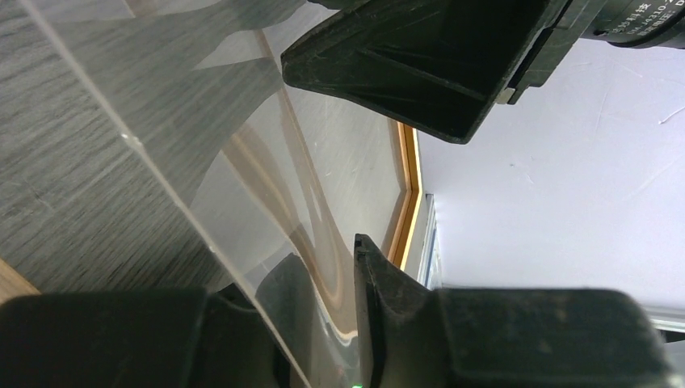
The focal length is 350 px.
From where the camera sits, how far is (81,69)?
8.2 centimetres

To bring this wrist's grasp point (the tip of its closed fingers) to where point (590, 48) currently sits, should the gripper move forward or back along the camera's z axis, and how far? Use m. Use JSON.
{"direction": "forward", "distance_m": 0.259}

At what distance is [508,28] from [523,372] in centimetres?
10.7

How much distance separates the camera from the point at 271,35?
15.4cm

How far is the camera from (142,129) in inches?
3.81

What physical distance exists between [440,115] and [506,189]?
0.509 meters

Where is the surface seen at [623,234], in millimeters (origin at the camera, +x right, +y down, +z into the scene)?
(468, 67, 577)

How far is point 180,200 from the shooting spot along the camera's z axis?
4.33 inches

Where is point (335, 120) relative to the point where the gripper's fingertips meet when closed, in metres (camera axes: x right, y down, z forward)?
(-0.001, -0.065, 0.072)

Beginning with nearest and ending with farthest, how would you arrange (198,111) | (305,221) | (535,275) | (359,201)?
1. (198,111)
2. (305,221)
3. (359,201)
4. (535,275)

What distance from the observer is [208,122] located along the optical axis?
12.1 cm

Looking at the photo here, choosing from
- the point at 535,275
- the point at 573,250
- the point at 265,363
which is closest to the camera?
the point at 265,363

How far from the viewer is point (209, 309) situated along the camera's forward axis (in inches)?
1.46

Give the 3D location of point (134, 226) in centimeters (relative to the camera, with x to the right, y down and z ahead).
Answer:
(-5.7, 0.9, 9.5)

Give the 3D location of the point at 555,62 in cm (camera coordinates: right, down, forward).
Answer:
(7.7, -4.8, 12.4)

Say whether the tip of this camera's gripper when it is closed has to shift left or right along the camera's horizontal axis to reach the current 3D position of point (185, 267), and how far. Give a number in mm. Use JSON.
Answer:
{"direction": "left", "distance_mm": 48}

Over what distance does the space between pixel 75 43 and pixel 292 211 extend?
4.31 inches

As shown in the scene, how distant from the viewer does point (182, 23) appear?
10.9cm

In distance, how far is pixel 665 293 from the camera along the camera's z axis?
2.080 feet

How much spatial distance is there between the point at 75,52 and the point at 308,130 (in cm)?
11.6

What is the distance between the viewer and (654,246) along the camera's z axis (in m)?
0.574

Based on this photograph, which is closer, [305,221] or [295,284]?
[295,284]

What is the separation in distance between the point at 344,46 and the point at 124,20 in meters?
0.068

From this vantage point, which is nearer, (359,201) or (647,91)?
(359,201)

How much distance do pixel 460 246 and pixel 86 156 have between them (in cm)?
71.3

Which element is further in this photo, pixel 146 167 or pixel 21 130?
pixel 146 167

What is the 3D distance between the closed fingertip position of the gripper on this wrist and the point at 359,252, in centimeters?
3.7
